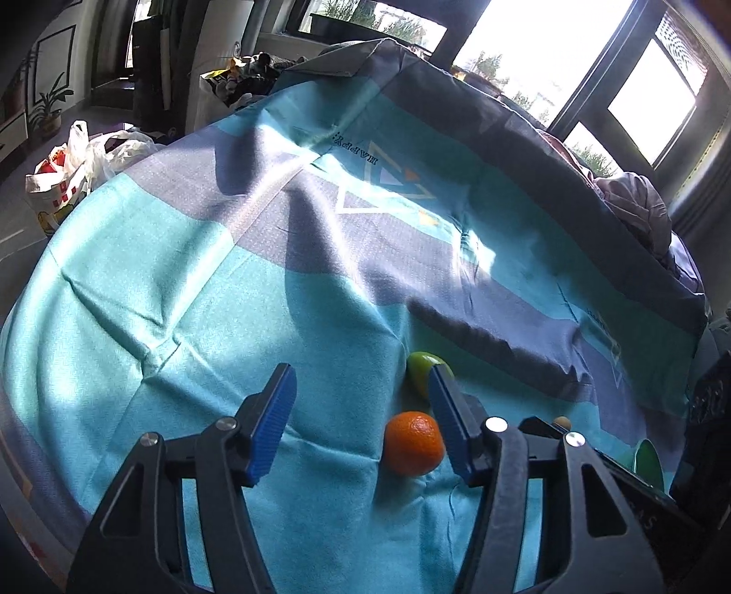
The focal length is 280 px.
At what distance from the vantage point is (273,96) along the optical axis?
34.2 centimetres

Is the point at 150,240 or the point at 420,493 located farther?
the point at 150,240

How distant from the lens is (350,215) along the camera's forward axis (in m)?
0.314

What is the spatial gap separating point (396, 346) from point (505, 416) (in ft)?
0.486

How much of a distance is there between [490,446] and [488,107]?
0.577 metres

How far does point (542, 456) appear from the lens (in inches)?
2.42

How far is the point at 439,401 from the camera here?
0.327 feet

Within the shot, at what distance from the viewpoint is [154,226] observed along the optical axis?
196 millimetres

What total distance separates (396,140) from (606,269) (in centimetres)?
56.4

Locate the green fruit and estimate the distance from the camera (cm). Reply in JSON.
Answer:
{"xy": [420, 367], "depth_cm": 20.5}

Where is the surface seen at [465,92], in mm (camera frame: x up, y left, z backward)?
(403, -192, -411)

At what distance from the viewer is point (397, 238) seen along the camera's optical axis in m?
0.322

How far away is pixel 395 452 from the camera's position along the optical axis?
5.99 inches

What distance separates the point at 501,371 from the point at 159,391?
294 millimetres

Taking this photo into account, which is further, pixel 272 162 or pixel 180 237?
pixel 272 162

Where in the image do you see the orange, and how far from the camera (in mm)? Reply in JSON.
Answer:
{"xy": [413, 442], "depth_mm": 152}

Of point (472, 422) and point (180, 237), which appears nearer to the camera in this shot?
point (472, 422)

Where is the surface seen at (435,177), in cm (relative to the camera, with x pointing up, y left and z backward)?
(20.7, -11.7, -43.6)

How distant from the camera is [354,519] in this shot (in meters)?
0.118
